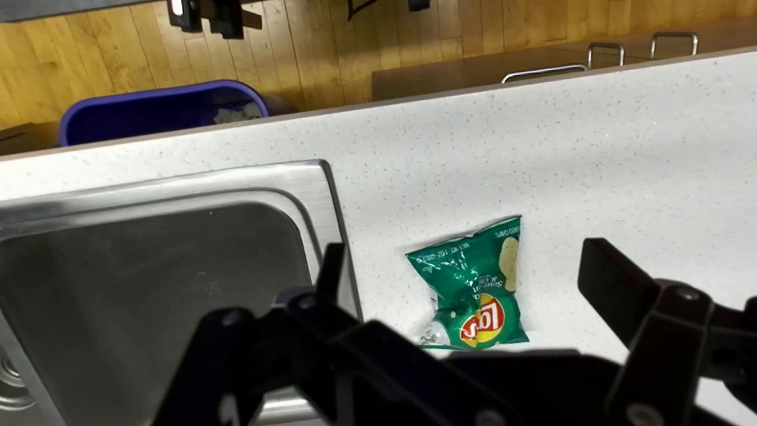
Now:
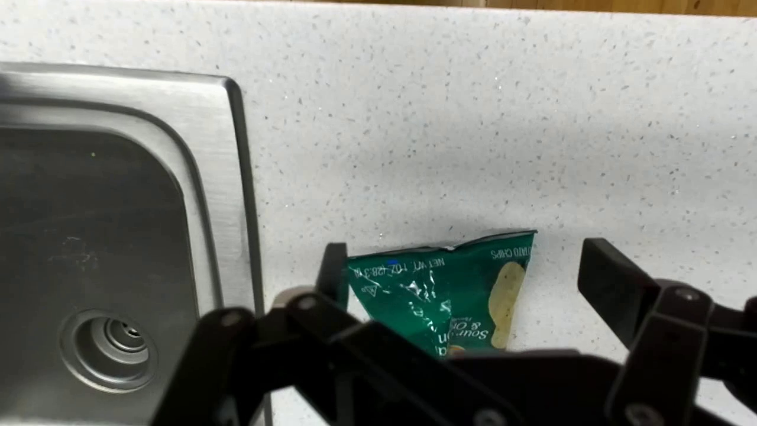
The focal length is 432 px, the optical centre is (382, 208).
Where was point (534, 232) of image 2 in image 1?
[520, 216]
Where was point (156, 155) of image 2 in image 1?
[281, 211]
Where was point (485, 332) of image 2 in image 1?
[500, 282]
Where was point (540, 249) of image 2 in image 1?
[526, 225]
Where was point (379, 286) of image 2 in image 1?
[433, 266]
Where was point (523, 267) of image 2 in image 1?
[516, 239]
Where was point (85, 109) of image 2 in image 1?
[237, 192]
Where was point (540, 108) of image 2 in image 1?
[510, 143]
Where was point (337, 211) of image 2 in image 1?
[396, 225]
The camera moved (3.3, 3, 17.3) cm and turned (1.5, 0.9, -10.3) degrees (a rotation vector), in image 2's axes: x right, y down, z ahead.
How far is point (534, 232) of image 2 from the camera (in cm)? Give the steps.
Same point in image 1: (520, 216)
Lens distortion: small
With the camera's turn undone = (520, 216) rotated by (-1.5, -0.9, 10.3) degrees = (508, 251)
Shift in x = 508 - 534 = -26 px
Pixels from centre = 508 - 382 = 126 px
Depth = (focal length * move right - pixels from centre * move ahead) / shift = (432 * 3.3 - 126 * 17.3) / (-26) = (1425.6 - 2179.8) / (-26) = -754.2 / (-26) = 29.0 cm
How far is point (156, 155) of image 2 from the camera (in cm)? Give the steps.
Same point in image 1: (281, 211)
Lens distortion: small
With the camera's turn undone = (281, 211) rotated by (-1.5, -0.9, 10.3) degrees = (274, 203)
Shift in x = 274 - 156 = 118 px
Pixels from centre = 274 - 382 = -108 px
Depth = (focal length * move right - pixels from centre * move ahead) / shift = (432 * 3.3 - (-108) * 17.3) / 118 = (1425.6 - (-1868.4)) / 118 = 3294 / 118 = 27.9 cm
